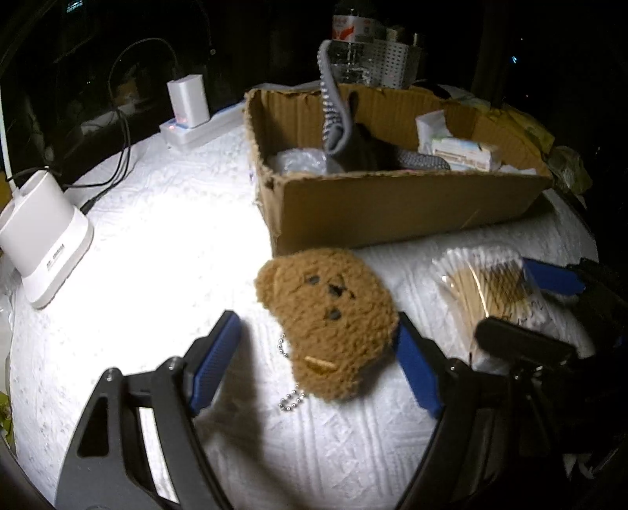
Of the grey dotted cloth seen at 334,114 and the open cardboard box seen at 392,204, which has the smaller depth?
It looks like the grey dotted cloth is nearer.
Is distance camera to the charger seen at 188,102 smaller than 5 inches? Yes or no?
no
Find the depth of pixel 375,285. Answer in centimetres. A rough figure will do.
10 centimetres.
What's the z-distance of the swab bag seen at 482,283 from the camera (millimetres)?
Estimated at 104 millimetres.
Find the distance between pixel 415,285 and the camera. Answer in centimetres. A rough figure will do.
It's roughly 14 centimetres from the lens.
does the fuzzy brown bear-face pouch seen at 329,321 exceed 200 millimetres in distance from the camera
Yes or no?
no
